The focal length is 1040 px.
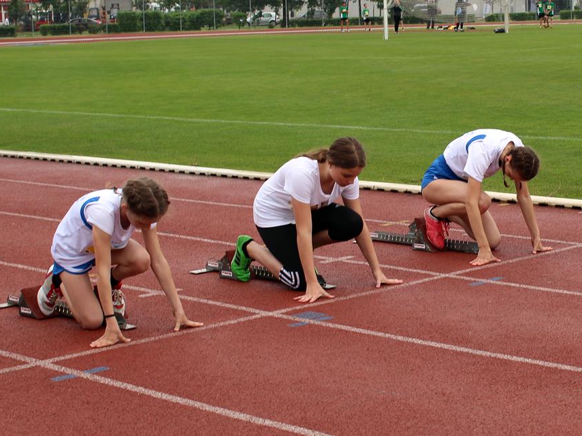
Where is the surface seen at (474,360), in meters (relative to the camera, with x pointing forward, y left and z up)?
(5.73, -1.02, -0.79)

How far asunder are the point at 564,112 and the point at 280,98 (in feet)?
20.9

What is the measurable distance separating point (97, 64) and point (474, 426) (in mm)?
29164

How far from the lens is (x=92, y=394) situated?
532 cm

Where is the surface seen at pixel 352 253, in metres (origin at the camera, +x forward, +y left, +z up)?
(8.57, -0.51, -0.29)

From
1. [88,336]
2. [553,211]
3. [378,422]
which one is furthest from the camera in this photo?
[553,211]

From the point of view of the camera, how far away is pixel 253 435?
4.73 meters

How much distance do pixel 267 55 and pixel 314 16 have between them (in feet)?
137

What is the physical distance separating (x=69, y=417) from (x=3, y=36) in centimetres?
6148

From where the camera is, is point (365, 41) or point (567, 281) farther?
point (365, 41)

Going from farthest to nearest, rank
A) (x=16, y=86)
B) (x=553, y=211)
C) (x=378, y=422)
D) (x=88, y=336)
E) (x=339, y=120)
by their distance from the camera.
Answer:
(x=16, y=86) → (x=339, y=120) → (x=553, y=211) → (x=88, y=336) → (x=378, y=422)

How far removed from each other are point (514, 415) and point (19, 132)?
1407 centimetres

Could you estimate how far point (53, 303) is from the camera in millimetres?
6709

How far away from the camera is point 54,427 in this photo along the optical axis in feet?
16.1

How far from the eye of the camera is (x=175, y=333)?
6348 mm

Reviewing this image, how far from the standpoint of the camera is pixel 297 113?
61.3 ft

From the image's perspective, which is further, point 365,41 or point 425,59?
point 365,41

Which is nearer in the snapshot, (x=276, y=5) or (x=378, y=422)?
(x=378, y=422)

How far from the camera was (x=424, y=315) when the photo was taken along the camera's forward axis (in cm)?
660

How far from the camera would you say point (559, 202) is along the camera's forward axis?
10134 mm

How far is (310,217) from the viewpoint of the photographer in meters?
6.88

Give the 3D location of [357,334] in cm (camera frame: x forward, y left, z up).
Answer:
(624, -40, -71)

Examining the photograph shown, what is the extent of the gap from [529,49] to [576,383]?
2836 cm
